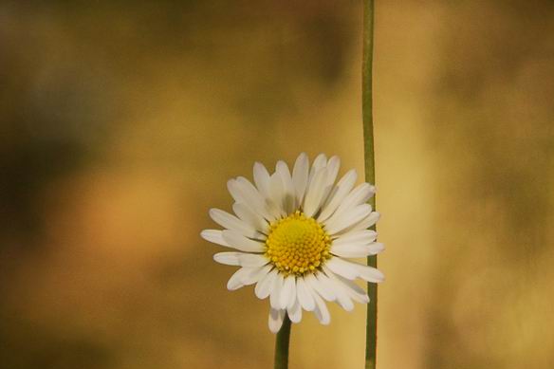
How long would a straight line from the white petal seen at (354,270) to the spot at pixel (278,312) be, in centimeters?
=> 1.1
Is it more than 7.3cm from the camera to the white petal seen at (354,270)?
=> Yes
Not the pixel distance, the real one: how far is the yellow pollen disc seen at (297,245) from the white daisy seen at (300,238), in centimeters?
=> 0.1
